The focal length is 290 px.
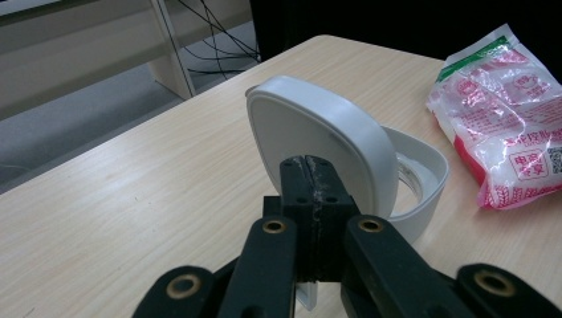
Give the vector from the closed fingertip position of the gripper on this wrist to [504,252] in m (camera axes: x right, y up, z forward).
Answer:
(0.172, -0.068, 0.118)

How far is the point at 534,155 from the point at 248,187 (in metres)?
0.266

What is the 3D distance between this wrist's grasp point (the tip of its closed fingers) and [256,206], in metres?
0.192

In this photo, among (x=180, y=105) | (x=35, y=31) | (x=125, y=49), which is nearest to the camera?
(x=180, y=105)

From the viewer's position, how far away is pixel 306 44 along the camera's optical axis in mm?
605

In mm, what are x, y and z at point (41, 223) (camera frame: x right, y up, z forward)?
(-265, -71, 315)

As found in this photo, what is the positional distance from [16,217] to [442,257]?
443 millimetres

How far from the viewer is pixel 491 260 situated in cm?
22.8

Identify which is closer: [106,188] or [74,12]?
[106,188]

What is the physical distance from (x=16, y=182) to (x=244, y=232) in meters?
1.669

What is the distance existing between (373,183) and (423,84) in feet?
1.358

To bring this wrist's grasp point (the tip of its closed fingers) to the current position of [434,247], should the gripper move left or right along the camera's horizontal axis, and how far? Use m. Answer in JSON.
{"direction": "right", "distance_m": 0.120}

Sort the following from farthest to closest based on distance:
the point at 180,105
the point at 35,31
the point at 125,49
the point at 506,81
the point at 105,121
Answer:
the point at 105,121 → the point at 125,49 → the point at 35,31 → the point at 180,105 → the point at 506,81

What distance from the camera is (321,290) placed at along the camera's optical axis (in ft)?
0.746

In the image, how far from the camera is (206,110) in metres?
0.453

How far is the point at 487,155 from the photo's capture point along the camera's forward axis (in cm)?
26.2

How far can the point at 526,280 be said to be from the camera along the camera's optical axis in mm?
215

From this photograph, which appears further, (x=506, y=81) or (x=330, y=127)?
(x=506, y=81)

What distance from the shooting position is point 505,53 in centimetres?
32.9

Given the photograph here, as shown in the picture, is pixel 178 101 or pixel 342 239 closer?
pixel 342 239

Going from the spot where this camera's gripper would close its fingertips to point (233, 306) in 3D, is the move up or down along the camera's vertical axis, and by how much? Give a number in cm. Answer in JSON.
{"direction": "down", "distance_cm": 1.8}

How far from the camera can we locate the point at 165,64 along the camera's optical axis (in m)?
1.737

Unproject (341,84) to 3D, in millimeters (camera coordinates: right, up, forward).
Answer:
(97, 121, 464)

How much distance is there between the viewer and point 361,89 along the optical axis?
0.445m

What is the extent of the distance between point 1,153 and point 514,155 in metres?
2.223

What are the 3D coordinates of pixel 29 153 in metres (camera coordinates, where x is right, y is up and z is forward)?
(-1.383, 0.035, 1.571)

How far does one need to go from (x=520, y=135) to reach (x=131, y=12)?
5.345ft
